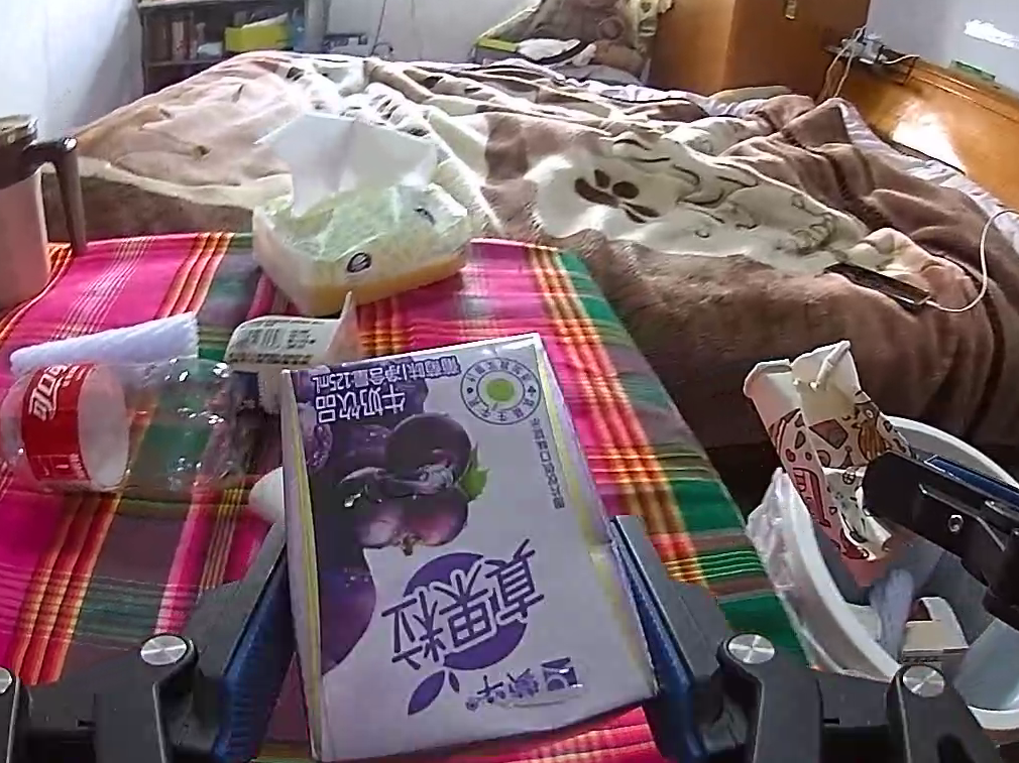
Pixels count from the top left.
Operator: A crop window is centered on the empty cola bottle at column 75, row 427. To re-center it on the wrapper, which way should it slide, left or right?
Robot: right
Operator: If a bug swapped left and right in a detector, which object would it wrongly call the right one, the wrapper or the empty cola bottle at column 75, row 427?
Robot: the empty cola bottle
